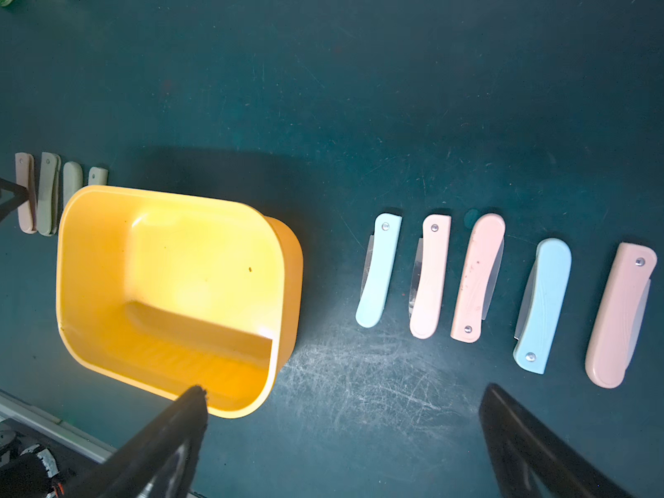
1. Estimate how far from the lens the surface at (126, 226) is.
about 32.2cm
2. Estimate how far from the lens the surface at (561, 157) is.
about 21.3cm
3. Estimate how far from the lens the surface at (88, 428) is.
about 37.4cm
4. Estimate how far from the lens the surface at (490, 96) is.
about 22.4cm
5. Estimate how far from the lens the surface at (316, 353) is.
about 27.6cm
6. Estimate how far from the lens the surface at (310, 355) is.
about 27.8cm
